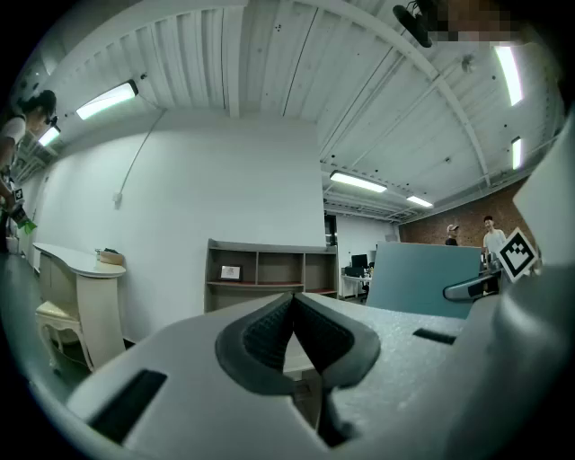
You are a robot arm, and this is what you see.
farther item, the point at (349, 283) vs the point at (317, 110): the point at (349, 283)
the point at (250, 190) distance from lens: 1.0 m
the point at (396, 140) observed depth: 1.5 m
